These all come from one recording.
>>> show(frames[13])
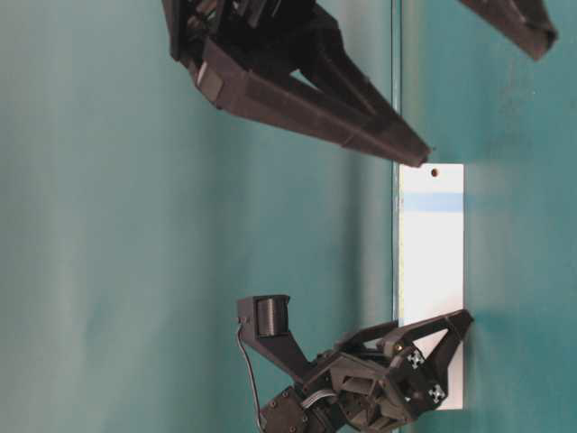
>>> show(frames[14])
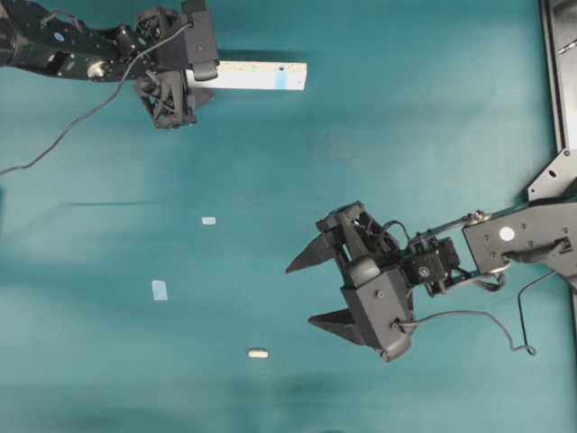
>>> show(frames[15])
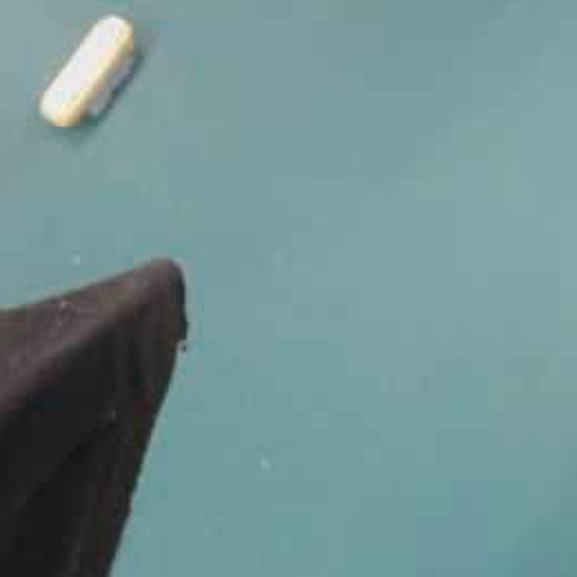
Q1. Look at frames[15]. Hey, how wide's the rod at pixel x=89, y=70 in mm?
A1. approximately 13 millimeters

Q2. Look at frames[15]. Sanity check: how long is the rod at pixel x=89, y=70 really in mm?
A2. approximately 27 millimeters

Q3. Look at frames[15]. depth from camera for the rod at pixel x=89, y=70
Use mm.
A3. approximately 291 millimeters

